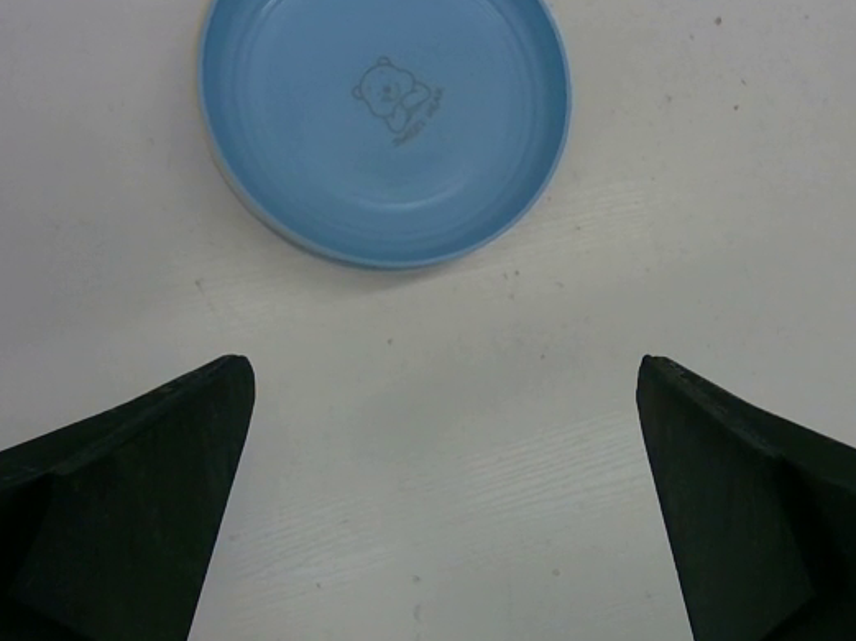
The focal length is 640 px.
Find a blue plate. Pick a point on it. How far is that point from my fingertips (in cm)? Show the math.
Where the fingertips would meet: at (442, 370), depth ≈ 14.9 cm
Blue plate: at (385, 76), depth ≈ 38.4 cm
Forward = object depth - fingertip depth = 38.4 - 14.9 = 23.5 cm
Right of the fingertips ≈ -4.4 cm
Down from the fingertips ≈ -15.0 cm
Total distance = sqrt(forward^2 + right^2 + down^2) = sqrt(23.5^2 + (-4.4)^2 + (-15.0)^2) = 28.2 cm
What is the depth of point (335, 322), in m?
0.41
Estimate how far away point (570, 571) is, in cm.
42.6
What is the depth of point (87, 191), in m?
0.39
